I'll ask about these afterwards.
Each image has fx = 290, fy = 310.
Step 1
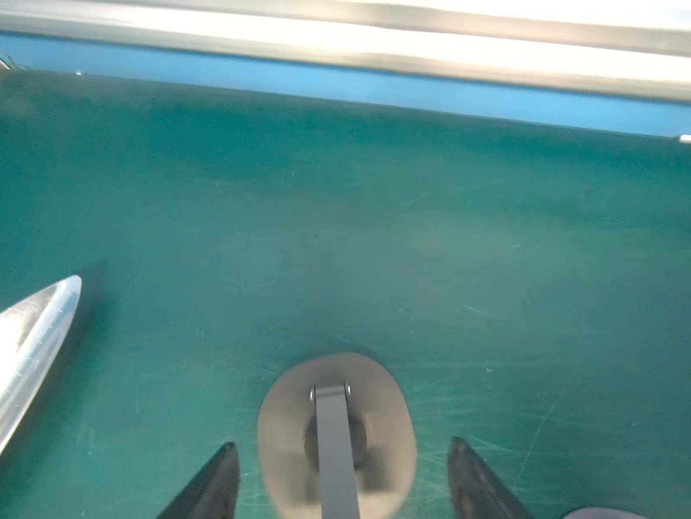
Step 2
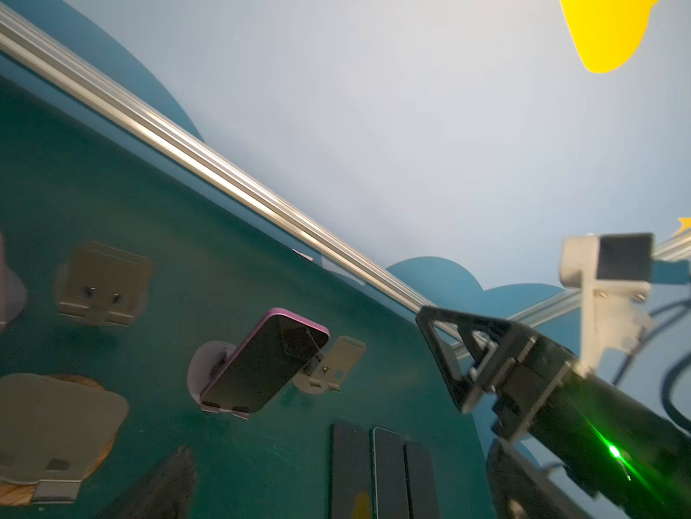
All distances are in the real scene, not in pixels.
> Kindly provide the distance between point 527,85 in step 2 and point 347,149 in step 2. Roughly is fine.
Approximately 0.25 m.
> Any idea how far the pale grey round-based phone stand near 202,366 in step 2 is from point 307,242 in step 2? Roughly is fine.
About 0.26 m, straight-line.
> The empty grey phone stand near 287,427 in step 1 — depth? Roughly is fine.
0.15 m or so.
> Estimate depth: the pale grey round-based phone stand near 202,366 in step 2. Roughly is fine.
It's 0.34 m away.
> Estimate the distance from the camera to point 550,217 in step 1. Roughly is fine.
About 0.20 m from the camera.
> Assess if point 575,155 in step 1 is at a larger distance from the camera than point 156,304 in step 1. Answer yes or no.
Yes
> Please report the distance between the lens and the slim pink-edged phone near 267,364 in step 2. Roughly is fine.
Roughly 0.27 m from the viewpoint.
